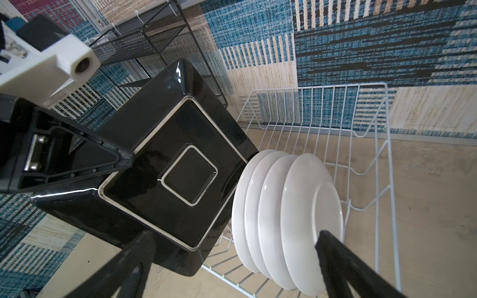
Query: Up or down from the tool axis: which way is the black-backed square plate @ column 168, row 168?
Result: In gripper coordinates, the vertical direction toward the black-backed square plate @ column 168, row 168 is down.
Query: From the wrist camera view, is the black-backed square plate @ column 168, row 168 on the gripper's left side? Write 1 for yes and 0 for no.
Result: 1
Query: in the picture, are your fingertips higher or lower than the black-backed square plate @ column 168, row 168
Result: The fingertips are lower in the picture.
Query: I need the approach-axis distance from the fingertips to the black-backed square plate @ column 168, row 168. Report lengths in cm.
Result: Along where the gripper points, the separation between its tips and the black-backed square plate @ column 168, row 168 is 11.8 centimeters.
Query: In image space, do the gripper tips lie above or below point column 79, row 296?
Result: The gripper tips appear above point column 79, row 296 in the image.
